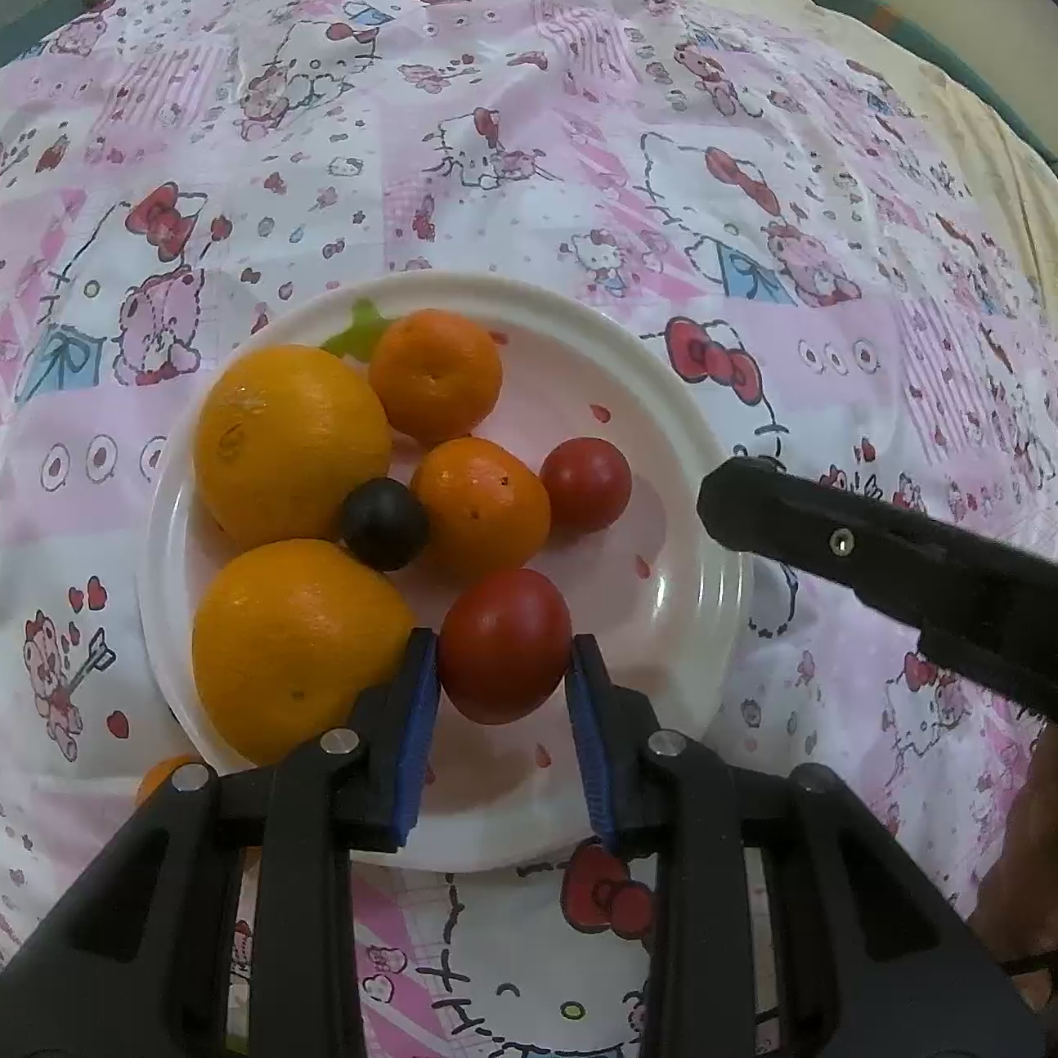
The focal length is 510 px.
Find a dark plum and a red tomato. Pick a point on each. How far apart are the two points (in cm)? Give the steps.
Dark plum: at (385, 523), depth ~ 12.3 cm
Red tomato: at (506, 646), depth ~ 10.6 cm
Offset across the image ~ 4.0 cm
Depth offset = 12.3 - 10.6 = 1.7 cm
Total distance = sqrt(offset across the image**2 + depth offset**2) = sqrt(4.0**2 + 1.7**2) = 4.3 cm
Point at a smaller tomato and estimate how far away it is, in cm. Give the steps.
Location: (585, 484)
Edges: (576, 438), (599, 530)
Span in the image = sqrt((599 - 576)**2 + (530 - 438)**2) = 95 px
Actual span ~ 3.1 cm
Depth = focal length * actual span / span in the image = 510 * 3.1 / 95 = 16.6 cm
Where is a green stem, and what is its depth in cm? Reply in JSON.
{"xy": [359, 331], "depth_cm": 17.0}
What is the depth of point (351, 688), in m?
0.108
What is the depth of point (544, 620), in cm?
11.0
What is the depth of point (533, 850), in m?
0.118
